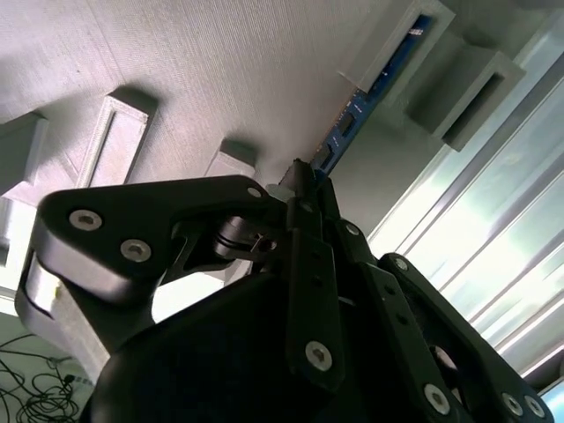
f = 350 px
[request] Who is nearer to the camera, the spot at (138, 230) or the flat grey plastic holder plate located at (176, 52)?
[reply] spot at (138, 230)
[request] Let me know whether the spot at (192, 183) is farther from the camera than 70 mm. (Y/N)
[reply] Y.
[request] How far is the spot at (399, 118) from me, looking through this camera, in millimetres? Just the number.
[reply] 153
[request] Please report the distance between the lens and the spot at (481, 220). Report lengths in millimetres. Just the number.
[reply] 190
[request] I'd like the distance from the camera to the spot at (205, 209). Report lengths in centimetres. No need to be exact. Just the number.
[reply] 10
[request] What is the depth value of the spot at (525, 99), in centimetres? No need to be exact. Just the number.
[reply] 16
